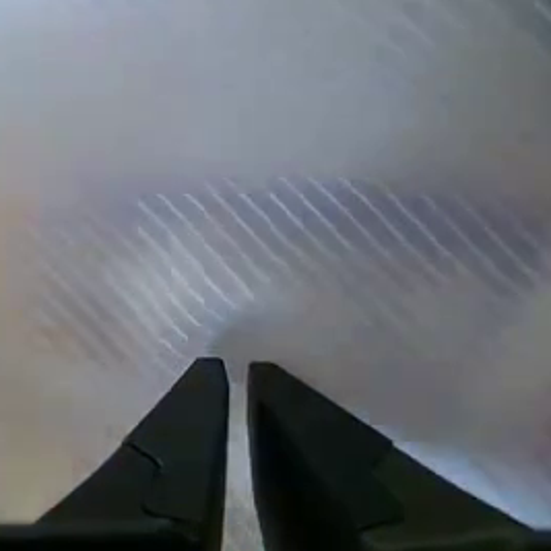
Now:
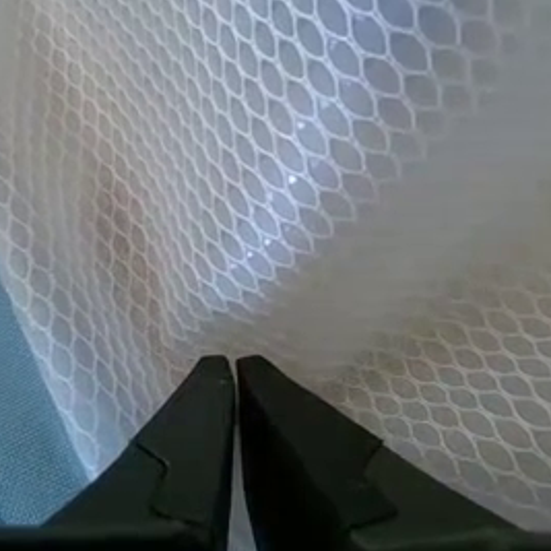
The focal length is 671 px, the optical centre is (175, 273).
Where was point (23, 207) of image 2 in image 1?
hidden
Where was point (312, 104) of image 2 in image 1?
hidden
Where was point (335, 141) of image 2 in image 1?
hidden
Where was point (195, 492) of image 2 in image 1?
on the gripper
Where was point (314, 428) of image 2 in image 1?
on the gripper
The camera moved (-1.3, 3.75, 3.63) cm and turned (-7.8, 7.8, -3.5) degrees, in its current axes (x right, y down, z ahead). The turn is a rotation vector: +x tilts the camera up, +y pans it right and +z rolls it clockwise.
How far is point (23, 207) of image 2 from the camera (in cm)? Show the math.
In image 1: hidden, so can't triangulate
Estimated depth ≈ 12.4 cm
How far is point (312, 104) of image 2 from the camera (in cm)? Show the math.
In image 1: hidden, so can't triangulate
Estimated depth ≈ 10.8 cm
